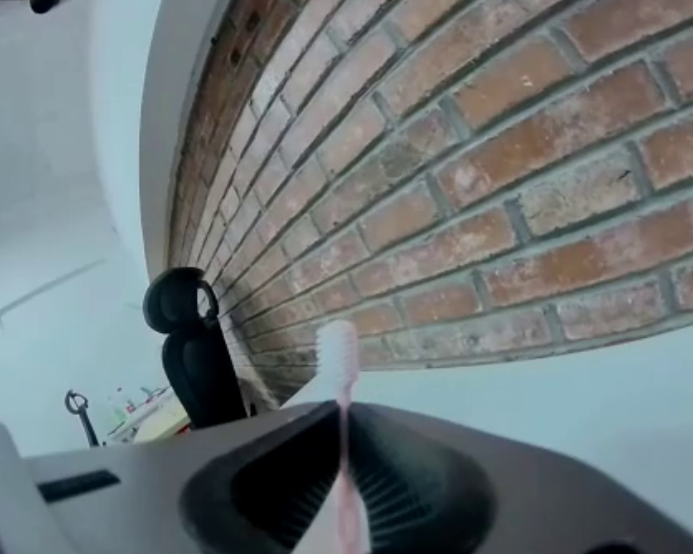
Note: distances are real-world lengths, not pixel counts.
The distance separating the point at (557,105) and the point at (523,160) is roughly 2.2 in.
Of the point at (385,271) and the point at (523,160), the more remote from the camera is the point at (385,271).
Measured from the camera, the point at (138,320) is 73.6 in away.
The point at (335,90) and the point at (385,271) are 9.6 in apart.
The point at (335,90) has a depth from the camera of 10.7 in.
